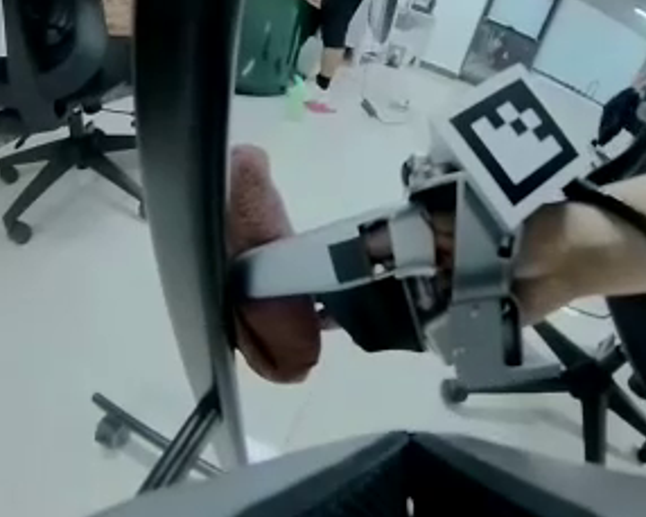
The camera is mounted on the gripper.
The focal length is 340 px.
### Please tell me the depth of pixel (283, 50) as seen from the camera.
approximately 172.9 centimetres

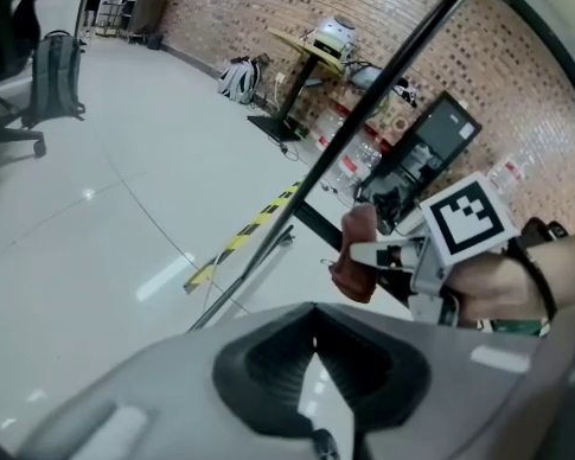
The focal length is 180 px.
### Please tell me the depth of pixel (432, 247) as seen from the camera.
approximately 13.2 centimetres

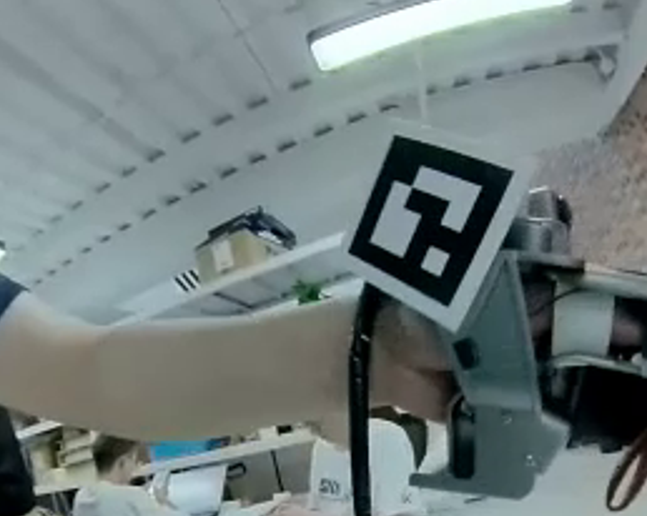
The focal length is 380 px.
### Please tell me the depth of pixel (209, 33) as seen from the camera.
approximately 183.6 centimetres

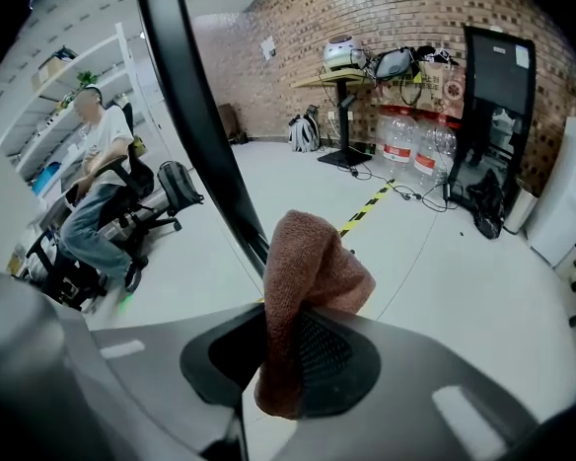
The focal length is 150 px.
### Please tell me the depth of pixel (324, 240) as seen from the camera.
approximately 10.2 centimetres

